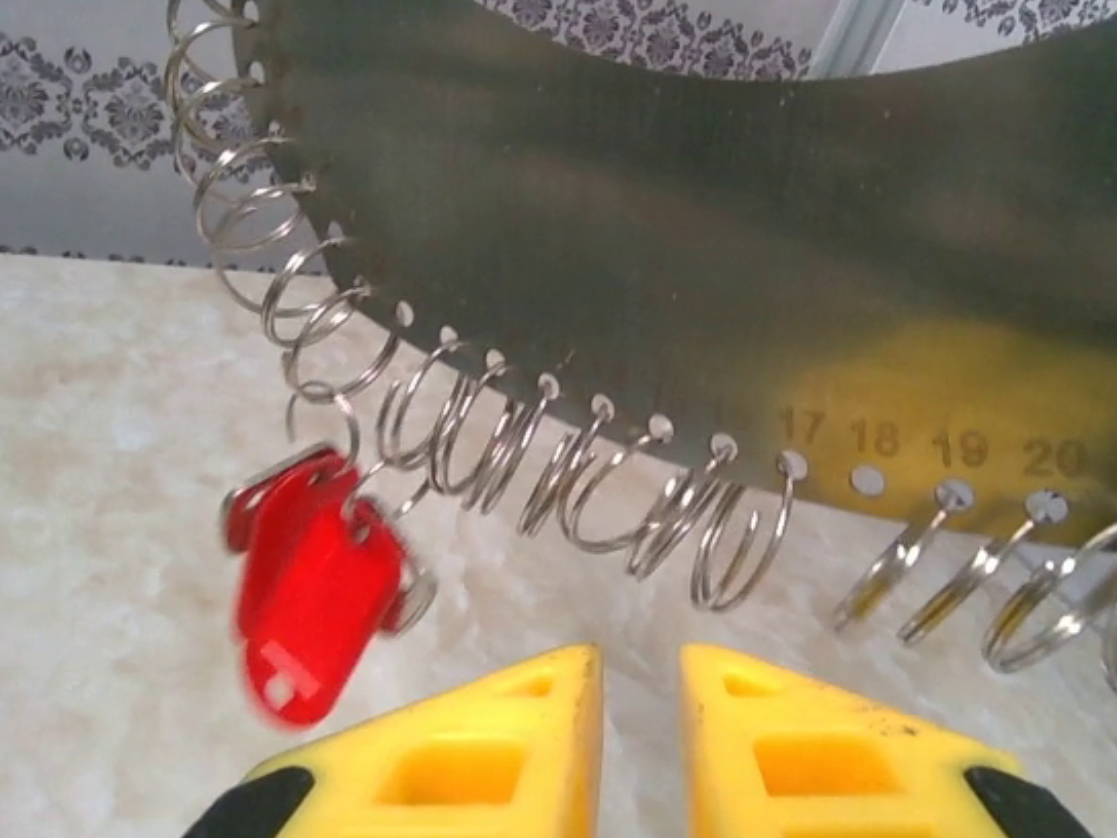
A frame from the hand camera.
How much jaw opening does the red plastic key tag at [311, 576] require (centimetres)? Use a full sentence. The width of the red plastic key tag at [311, 576] is 1.9 centimetres.
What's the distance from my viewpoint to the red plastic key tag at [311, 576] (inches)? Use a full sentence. Relative to the camera, the red plastic key tag at [311, 576] sits at a depth of 5.4 inches.
